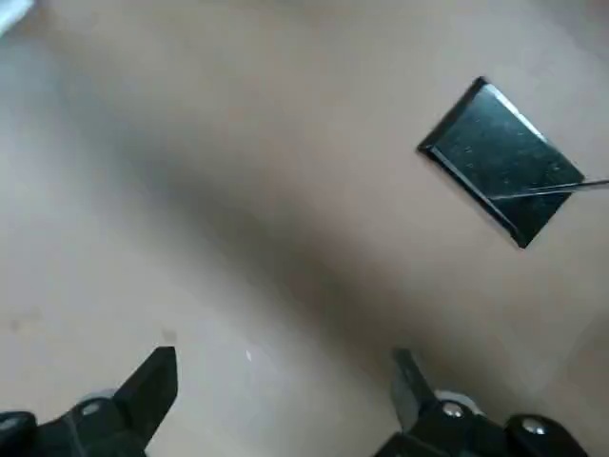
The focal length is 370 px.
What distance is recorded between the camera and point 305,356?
1.651 feet

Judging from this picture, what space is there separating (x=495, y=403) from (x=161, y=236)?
20.46 inches

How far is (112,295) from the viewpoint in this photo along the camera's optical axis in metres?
0.484

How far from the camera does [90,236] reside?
47.9 cm

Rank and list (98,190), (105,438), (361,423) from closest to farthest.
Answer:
(105,438), (98,190), (361,423)

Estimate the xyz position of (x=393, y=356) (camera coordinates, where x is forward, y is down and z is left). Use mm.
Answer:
(511, 170, -121)

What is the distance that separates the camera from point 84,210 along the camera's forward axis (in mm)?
477

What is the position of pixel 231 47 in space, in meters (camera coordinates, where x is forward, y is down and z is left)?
(0.481, -0.245, 0.098)

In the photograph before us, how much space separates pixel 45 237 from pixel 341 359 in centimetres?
42.3

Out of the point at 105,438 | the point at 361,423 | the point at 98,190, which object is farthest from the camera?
the point at 361,423

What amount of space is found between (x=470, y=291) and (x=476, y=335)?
6.3cm

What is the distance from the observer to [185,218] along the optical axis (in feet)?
1.594

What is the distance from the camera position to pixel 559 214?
51.7cm

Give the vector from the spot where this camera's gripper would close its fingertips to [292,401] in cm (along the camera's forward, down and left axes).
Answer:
(34.9, 17.9, 1.0)

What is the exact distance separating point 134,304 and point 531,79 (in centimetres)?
62.1

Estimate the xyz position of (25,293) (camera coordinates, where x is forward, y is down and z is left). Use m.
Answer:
(0.477, 0.078, 0.366)

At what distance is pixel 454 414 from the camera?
9.3 centimetres

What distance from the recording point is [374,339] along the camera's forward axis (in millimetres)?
508

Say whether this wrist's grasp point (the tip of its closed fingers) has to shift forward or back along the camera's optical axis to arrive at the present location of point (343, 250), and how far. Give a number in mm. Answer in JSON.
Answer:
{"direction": "forward", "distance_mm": 345}

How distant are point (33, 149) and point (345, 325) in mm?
468

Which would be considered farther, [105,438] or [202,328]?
[202,328]

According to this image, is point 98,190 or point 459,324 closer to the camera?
point 98,190

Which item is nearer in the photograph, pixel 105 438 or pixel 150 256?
pixel 105 438

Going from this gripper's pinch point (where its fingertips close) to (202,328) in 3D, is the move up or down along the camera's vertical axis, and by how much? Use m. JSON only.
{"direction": "down", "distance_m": 0.077}

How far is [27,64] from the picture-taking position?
18.31 inches

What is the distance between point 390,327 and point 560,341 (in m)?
0.251

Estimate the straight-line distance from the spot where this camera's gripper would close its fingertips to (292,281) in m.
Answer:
0.343
